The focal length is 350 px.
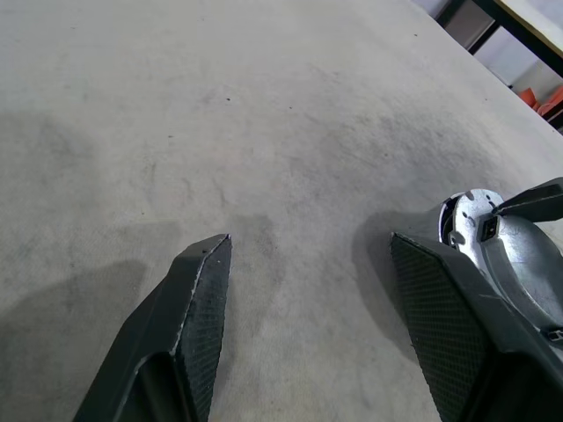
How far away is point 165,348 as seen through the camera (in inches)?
2.38

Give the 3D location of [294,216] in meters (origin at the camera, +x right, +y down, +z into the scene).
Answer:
(0.006, 0.002, 0.160)

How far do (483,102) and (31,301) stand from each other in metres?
0.489

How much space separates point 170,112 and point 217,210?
0.188ft

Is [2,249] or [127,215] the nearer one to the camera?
[2,249]

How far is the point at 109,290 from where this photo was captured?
0.106 meters

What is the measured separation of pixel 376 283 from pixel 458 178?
15.2cm

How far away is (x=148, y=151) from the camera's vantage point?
14.4 cm

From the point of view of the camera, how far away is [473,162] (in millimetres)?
298

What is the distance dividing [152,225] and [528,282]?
16.1cm

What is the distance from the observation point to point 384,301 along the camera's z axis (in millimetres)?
156

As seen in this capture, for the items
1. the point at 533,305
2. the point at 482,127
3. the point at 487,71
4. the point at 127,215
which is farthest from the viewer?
the point at 487,71

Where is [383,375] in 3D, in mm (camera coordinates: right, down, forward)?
(39, 64, 133)

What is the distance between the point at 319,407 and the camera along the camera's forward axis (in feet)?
0.373

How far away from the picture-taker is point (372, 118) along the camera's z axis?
0.256m

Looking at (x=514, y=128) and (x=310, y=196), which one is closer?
(x=310, y=196)

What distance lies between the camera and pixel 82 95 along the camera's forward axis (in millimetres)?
145

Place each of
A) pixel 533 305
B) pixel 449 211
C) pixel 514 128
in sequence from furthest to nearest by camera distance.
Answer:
pixel 514 128 → pixel 449 211 → pixel 533 305

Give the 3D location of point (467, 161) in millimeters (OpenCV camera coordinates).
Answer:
(158, -43, 293)

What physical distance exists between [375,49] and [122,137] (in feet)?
0.967

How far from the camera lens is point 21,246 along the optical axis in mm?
102

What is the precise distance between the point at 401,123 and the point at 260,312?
21.1cm

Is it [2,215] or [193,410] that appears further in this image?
[2,215]
